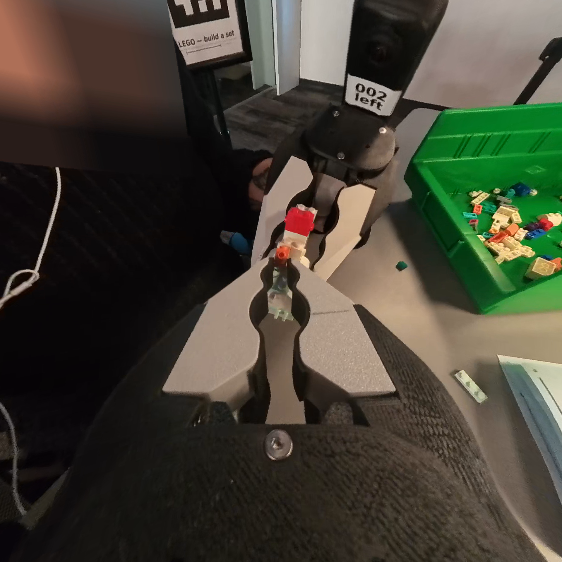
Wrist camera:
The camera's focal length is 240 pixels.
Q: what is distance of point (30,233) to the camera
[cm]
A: 16.0
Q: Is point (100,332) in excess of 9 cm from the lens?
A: Yes.
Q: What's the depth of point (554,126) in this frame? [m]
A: 0.270
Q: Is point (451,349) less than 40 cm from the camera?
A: Yes.
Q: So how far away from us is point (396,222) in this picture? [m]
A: 0.308
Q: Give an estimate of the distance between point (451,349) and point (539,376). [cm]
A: 5.5
